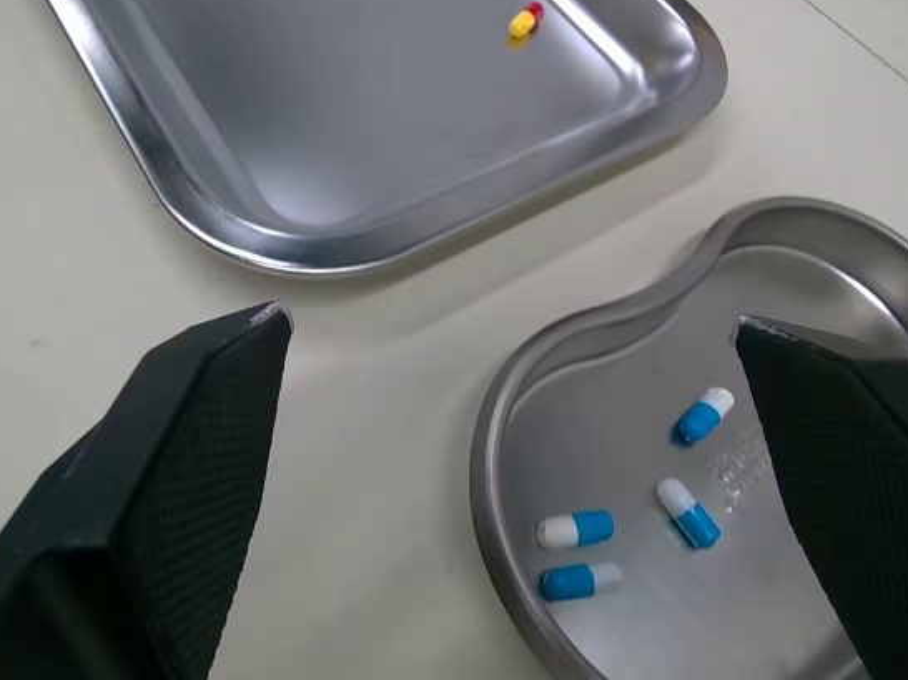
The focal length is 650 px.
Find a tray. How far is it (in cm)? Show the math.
Pixel: (401, 107)
Opposite edges: (93, 78), (725, 78)
Apparent size = 725 - 93 = 632 px
Real size ≈ 20.3 cm
Distance = focal length * real size / apparent size = 650 * 20.3 / 632 = 20.9 cm
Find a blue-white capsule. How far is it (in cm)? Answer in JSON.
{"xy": [715, 404], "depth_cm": 18.4}
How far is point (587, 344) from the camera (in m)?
0.178
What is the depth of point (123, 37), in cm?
21.0
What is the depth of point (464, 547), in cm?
15.8
